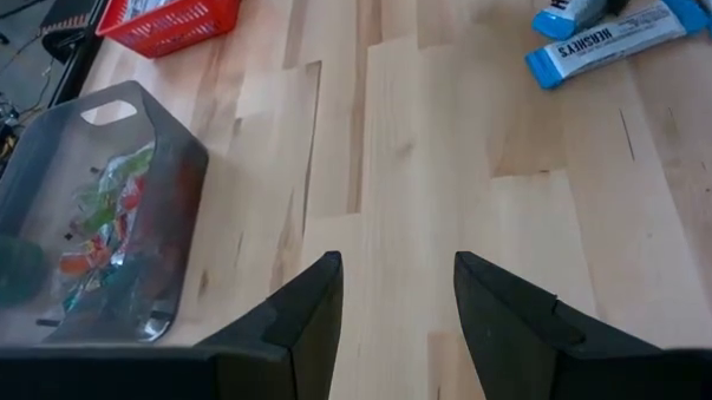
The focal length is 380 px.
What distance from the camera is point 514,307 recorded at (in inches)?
2.78

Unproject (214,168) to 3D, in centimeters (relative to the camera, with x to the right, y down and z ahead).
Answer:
(-12.5, -2.8, 34.1)

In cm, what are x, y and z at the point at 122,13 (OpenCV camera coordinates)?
(-27.0, -21.6, 44.4)

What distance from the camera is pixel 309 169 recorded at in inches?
11.73

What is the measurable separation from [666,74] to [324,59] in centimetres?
25.2

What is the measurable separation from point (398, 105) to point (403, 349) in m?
0.173

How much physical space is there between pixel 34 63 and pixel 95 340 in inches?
142.53

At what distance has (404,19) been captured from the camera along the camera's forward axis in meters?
0.325

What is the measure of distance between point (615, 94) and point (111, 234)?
37.4 centimetres

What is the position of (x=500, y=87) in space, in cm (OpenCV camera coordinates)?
(10.0, -7.8, 26.2)

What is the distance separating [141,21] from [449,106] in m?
0.346

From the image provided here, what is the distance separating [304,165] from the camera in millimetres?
302

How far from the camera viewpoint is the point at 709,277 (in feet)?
0.575

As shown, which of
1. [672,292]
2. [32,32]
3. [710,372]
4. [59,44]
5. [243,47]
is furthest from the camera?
[32,32]

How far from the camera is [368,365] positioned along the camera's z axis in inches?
8.68

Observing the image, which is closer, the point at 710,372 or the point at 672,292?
the point at 710,372

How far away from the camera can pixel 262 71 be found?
37.2 centimetres

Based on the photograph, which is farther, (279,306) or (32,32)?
(32,32)

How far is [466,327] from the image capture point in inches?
3.71

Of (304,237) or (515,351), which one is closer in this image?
(515,351)

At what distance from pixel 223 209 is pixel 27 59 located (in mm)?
3702

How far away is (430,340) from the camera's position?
0.213 metres

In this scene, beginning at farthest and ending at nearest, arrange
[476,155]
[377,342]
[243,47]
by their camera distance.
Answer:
[243,47], [476,155], [377,342]
